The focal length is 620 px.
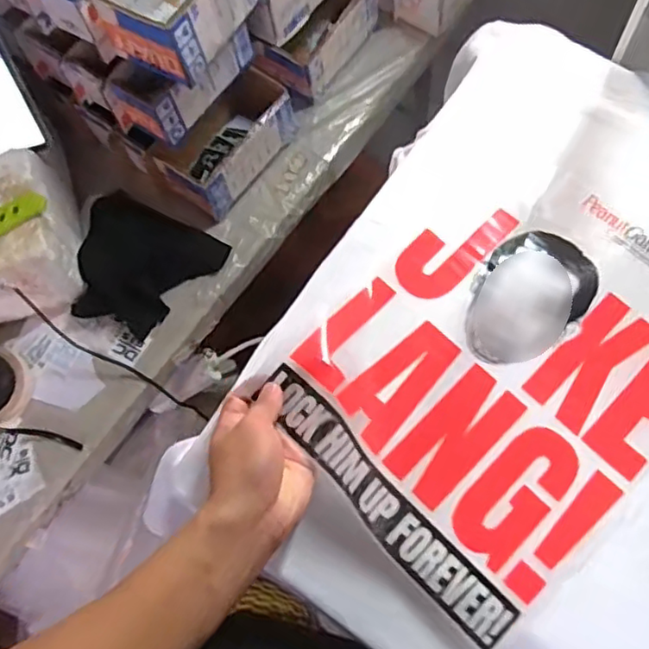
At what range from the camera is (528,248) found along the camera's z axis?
55.4cm

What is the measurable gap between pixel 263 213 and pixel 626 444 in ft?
1.563

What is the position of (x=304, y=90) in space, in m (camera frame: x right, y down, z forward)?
(-0.024, -0.284, 0.754)

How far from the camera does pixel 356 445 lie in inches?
19.53

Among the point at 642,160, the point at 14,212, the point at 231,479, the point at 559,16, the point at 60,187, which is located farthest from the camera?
the point at 559,16

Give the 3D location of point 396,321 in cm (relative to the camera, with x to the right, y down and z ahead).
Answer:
(6.4, -0.3, 54.3)

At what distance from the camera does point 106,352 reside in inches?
27.38

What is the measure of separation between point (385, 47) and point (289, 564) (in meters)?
0.669

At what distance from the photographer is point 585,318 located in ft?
1.725

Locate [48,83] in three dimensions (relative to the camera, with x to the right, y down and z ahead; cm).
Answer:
(-31.6, -27.7, 73.3)

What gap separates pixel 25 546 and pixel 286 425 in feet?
1.166

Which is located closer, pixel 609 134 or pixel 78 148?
pixel 609 134

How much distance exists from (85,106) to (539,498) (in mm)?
632

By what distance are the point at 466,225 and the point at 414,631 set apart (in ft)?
1.144

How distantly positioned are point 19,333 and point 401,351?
17.96 inches

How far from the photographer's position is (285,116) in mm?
731

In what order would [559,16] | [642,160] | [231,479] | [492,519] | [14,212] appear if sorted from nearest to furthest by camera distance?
[231,479]
[492,519]
[642,160]
[14,212]
[559,16]

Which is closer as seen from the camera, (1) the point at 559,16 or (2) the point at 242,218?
(2) the point at 242,218

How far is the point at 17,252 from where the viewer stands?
0.625 meters

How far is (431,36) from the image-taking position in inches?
32.11

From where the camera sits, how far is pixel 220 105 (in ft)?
2.513

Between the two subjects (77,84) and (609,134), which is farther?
(77,84)

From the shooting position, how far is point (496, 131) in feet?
1.967
